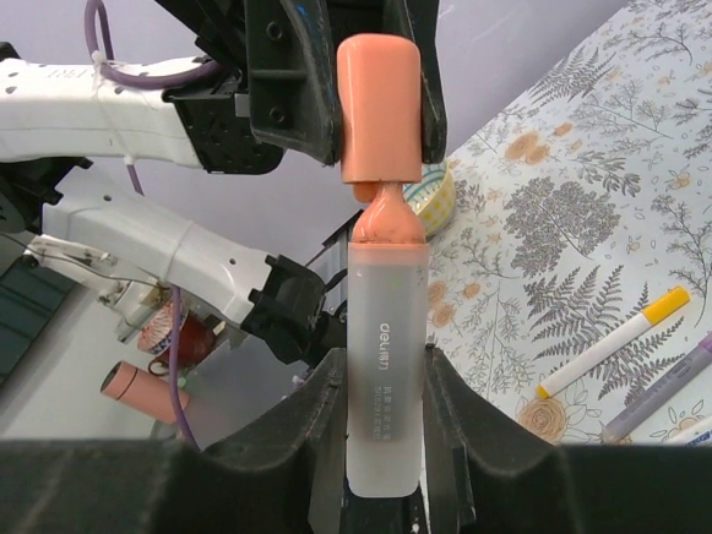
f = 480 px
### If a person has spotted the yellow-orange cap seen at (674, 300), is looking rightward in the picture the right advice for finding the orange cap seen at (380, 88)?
No

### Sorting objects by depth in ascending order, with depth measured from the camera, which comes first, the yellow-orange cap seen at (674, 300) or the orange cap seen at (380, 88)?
The orange cap

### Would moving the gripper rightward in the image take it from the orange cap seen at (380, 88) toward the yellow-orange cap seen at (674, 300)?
Yes

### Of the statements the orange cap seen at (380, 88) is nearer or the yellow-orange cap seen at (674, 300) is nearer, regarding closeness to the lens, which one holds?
The orange cap is nearer

